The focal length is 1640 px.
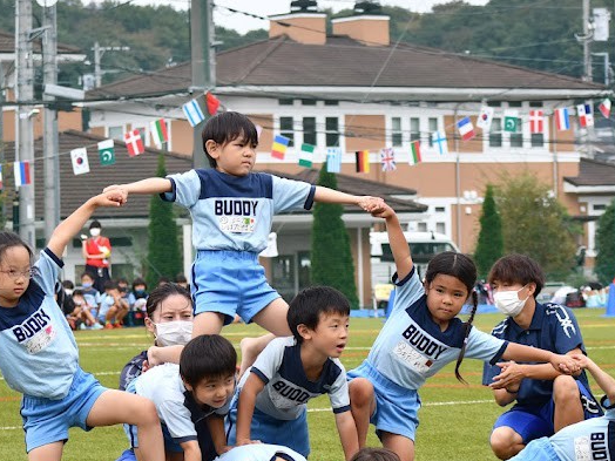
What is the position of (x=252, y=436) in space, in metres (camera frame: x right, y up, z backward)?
(-0.28, -1.07, -8.47)

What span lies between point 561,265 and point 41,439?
190ft

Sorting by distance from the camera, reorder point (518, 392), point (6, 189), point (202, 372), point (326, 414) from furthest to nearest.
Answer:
point (6, 189)
point (326, 414)
point (518, 392)
point (202, 372)

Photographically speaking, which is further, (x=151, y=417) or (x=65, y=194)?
(x=65, y=194)

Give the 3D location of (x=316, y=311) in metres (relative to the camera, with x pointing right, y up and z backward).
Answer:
(0.04, -0.39, -7.86)

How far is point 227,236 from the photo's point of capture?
32.2 ft

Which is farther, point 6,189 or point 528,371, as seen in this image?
point 6,189

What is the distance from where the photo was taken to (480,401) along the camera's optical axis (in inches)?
662

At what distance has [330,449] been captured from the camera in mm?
13060

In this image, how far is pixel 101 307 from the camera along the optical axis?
120 ft

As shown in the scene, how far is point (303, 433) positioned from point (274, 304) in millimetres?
1287

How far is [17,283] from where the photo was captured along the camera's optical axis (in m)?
7.84

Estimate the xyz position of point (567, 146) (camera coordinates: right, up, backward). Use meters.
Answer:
(12.38, 4.02, -78.02)

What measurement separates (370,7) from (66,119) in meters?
15.4

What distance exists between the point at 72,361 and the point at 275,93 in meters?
58.9

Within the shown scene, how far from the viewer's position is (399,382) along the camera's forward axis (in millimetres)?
8677

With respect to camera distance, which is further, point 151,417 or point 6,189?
point 6,189

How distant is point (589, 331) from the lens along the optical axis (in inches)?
1081

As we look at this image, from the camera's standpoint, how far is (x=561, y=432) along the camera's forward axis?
26.6 feet

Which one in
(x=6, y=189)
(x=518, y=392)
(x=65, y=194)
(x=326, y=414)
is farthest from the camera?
(x=65, y=194)

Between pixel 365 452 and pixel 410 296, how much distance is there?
1657 millimetres

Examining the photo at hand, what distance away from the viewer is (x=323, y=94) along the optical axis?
224 feet

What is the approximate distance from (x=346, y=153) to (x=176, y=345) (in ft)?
197
